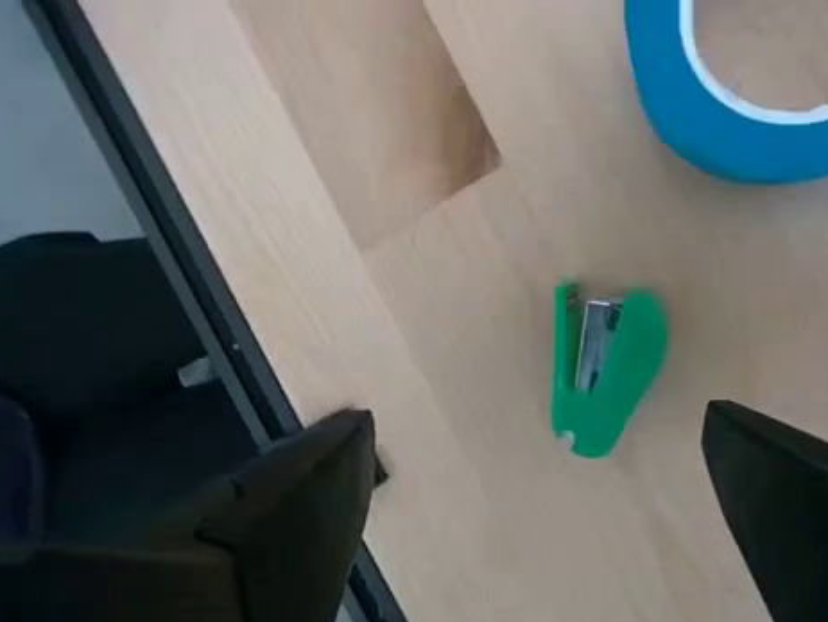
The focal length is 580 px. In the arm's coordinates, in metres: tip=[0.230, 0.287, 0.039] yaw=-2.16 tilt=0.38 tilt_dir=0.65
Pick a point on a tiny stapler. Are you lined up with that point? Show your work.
Tiny stapler: at (604, 366)
Where the gripper would land: (569, 381)
Gap right in the picture: about 0.008 m
Gap up in the picture: about 0.004 m
Picture right, in the arm's axes = (cos(yaw), sin(yaw)) = (cos(-2.16), sin(-2.16)) = (-0.556, -0.831)
Picture up, in the arm's axes = (-sin(yaw), cos(yaw)) = (0.831, -0.556)
Move = gap right * picture right + gap up * picture up = 0.008 * (-0.556, -0.831) + 0.004 * (0.831, -0.556) = (-0.001, -0.009) m
Target = tip + move = (0.230, 0.287) + (-0.001, -0.009) = (0.229, 0.278) m
Distance to move = sqrt((-0.001)^2 + (-0.009)^2) = 0.009 m
Lined up (within 0.02 m)? 0.009 < 0.02, so yes
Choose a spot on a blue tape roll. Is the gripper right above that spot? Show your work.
Blue tape roll: at (803, 90)
Where the gripper would land: (569, 381)
Gap right in the picture: about 0.043 m
Gap up in the picture: about 0.063 m
Picture right, in the arm's axes = (cos(yaw), sin(yaw)) = (cos(-2.16), sin(-2.16)) = (-0.556, -0.831)
Picture up, in the arm's axes = (-sin(yaw), cos(yaw)) = (0.831, -0.556)
Move = gap right * picture right + gap up * picture up = 0.043 * (-0.556, -0.831) + 0.063 * (0.831, -0.556) = (0.028, -0.071) m
Target = tip + move = (0.230, 0.287) + (0.028, -0.071) = (0.258, 0.216) m
Distance to move = sqrt(0.028^2 + (-0.071)^2) = 0.076 m
Lined up (within 0.02 m)? 0.076 >= 0.02, so no
